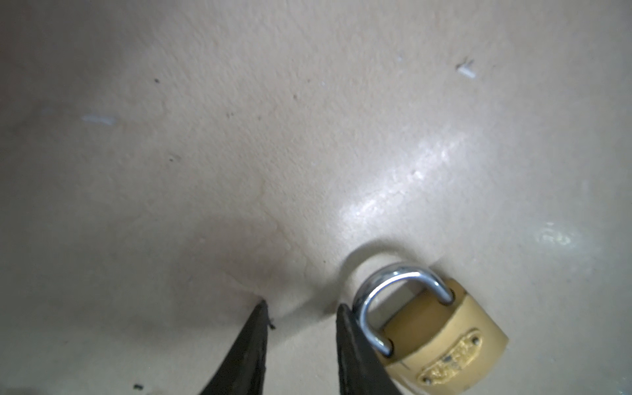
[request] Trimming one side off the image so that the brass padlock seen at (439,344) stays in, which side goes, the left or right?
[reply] left
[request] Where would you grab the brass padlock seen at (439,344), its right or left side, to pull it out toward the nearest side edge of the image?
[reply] right
